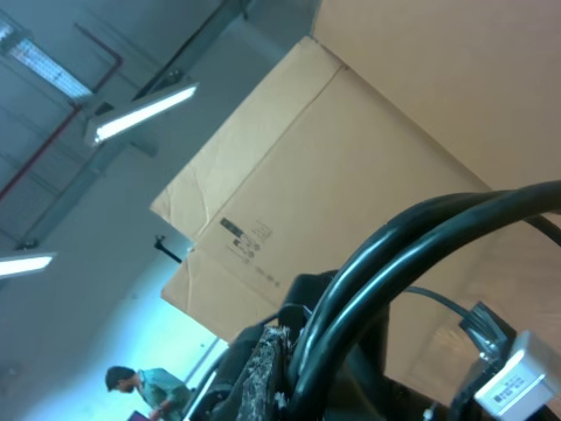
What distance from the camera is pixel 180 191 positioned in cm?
103.6

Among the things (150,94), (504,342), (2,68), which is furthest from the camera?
(150,94)

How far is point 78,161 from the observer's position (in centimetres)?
356.3

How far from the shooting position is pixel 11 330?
11.956 feet

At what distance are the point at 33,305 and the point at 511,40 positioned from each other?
4225 millimetres

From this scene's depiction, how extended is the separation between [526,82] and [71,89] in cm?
267.2

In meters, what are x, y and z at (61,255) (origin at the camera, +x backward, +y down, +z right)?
(-3.700, 0.421, -2.045)

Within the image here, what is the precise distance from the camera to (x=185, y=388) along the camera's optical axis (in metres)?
3.328

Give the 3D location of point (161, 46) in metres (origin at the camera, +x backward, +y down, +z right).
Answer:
(-3.703, -1.573, -1.128)

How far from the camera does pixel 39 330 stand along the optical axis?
364.4 centimetres

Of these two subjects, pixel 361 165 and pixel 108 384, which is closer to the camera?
pixel 361 165

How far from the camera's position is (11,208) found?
11.404 feet

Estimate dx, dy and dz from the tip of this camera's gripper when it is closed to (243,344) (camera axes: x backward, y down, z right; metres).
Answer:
(-0.209, 0.072, -0.036)

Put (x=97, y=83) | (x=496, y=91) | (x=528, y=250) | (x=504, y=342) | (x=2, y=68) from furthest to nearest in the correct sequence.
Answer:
(x=97, y=83)
(x=2, y=68)
(x=528, y=250)
(x=496, y=91)
(x=504, y=342)

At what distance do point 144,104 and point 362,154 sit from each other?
2717 mm

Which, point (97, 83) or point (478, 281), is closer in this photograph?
point (478, 281)

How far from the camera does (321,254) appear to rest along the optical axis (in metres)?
1.031

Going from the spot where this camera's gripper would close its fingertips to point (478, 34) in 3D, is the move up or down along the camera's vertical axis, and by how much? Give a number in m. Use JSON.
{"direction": "up", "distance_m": 0.318}

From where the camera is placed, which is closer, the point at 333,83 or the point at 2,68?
the point at 333,83

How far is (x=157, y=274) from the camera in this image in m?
3.699

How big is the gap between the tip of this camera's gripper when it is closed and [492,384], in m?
0.165

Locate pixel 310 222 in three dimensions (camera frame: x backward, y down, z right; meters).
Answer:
(-1.038, 0.033, 0.083)

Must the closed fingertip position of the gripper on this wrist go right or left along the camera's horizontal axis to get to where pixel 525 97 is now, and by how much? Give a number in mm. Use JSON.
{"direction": "right", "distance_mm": 419}

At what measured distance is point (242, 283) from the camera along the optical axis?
3.349 feet

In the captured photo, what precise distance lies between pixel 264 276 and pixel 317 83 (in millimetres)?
561

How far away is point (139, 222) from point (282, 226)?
3021 mm

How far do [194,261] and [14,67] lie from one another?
2829mm
